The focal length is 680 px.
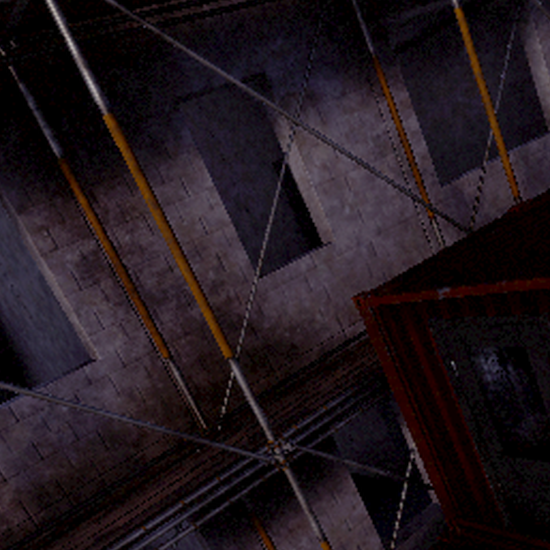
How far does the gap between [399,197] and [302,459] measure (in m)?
3.64

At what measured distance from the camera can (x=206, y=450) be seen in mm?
6792

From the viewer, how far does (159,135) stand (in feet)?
25.5

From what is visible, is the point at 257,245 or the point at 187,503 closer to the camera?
the point at 187,503

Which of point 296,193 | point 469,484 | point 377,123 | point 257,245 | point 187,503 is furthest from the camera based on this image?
point 257,245

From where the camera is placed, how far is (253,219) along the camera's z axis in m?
12.8

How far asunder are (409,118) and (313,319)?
10.1 feet

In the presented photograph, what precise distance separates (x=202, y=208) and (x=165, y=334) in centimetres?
143

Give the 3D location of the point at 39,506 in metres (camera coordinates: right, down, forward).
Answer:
(-2.21, 2.24, 6.77)

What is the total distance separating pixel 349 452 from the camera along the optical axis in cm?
1365

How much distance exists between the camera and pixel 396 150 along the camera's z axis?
9.25 meters

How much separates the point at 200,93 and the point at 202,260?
178 centimetres

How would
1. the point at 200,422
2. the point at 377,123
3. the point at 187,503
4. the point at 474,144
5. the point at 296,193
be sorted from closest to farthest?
1. the point at 187,503
2. the point at 200,422
3. the point at 377,123
4. the point at 296,193
5. the point at 474,144

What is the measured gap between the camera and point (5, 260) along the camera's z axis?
1042 centimetres

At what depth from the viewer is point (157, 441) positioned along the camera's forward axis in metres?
7.36

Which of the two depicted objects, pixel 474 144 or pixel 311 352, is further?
pixel 474 144

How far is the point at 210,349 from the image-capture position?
7.75m

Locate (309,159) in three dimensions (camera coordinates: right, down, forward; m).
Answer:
(0.46, -1.32, 8.60)

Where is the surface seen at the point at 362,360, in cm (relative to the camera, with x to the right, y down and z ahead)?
(97, 95, 745)

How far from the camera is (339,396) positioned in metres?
6.42

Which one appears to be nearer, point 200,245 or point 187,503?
point 187,503

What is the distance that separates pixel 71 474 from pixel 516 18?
8.57 meters

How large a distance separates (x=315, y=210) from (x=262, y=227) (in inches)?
157
